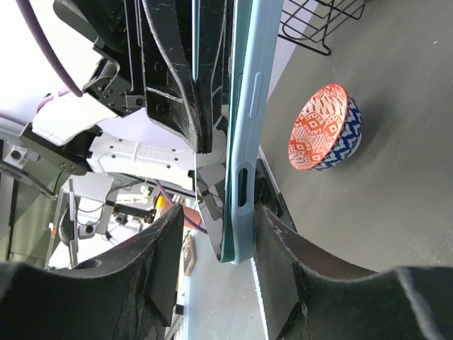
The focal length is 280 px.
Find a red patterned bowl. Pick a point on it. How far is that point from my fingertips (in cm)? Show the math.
Where the fingertips would meet: pixel (219, 210), depth ≈ 14.9 cm
Red patterned bowl: pixel (326, 134), depth ≈ 39.9 cm
Ahead = object depth - fingertip depth = 39.9 - 14.9 = 25.0 cm
Right of the fingertips ≈ 14.8 cm
Down from the fingertips ≈ -7.5 cm
Total distance = √(ahead² + right² + down²) = √(25.0² + 14.8² + (-7.5)²) = 30.0 cm
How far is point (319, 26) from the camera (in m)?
0.575
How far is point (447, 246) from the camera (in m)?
0.219
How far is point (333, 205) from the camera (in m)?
0.362
